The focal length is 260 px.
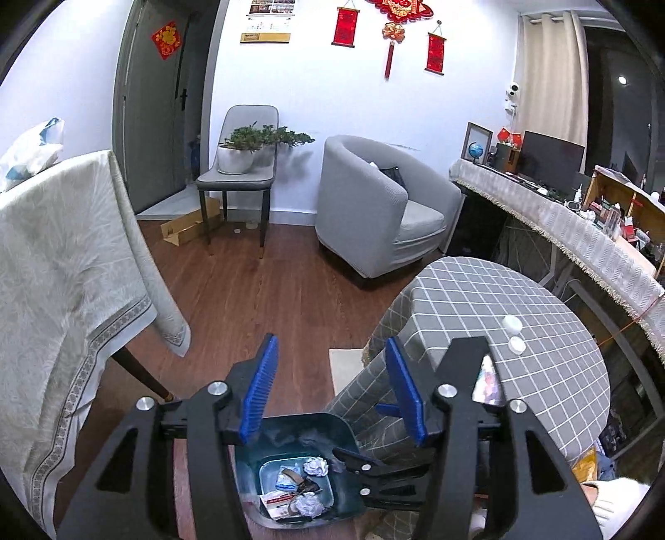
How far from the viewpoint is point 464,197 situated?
4.897ft

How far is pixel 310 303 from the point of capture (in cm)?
112.2

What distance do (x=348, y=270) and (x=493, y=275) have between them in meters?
0.933

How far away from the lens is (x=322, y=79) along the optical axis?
1.243 meters

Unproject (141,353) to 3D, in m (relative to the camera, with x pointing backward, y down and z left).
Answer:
(-0.734, 0.295, 0.713)

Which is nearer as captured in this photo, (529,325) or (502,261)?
(529,325)

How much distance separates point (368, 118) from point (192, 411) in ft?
5.697

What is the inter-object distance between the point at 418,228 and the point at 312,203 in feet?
2.722

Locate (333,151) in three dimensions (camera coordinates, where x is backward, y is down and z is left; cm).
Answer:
(-110.9, -58.5, -1.2)

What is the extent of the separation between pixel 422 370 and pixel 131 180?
7.829 feet

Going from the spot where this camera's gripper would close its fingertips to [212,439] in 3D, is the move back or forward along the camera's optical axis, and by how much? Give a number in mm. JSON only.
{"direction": "back", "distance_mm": 77}

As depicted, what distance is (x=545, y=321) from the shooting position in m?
0.374

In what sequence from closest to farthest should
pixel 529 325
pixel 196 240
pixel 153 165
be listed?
pixel 529 325
pixel 196 240
pixel 153 165

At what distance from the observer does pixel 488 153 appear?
153.0 cm

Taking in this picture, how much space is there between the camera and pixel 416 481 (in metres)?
0.132

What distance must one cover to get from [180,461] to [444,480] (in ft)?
2.570

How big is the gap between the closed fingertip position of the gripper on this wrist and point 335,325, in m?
0.920

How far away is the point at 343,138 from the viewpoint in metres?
1.279

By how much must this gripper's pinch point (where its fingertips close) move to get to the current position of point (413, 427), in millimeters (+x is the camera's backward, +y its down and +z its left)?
(62, 14, -27)

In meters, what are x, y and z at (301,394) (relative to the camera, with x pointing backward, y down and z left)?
(-0.753, 0.383, 0.094)

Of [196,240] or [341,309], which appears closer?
[341,309]

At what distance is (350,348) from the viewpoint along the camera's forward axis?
94.1cm

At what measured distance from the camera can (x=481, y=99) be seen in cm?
130.4

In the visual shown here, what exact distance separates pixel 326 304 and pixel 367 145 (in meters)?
0.999

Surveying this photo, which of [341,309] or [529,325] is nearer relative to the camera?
[529,325]

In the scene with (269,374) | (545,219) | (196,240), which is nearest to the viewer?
(269,374)

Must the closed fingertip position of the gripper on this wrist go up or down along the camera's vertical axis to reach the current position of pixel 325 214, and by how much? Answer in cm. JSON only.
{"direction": "up", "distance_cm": 34.3}
